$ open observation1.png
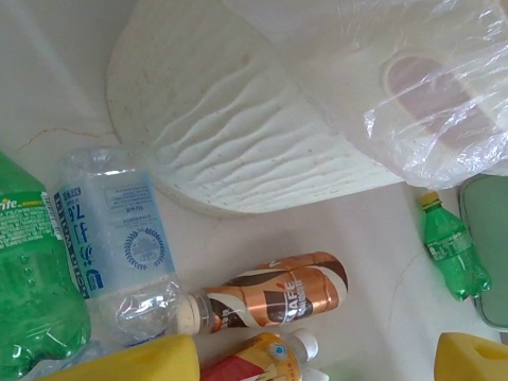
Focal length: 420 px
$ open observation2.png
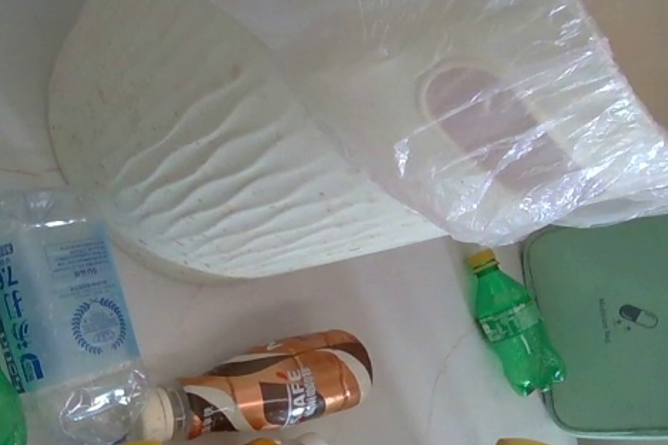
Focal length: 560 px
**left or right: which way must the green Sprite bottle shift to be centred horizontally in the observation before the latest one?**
Left

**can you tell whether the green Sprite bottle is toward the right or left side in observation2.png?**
Right

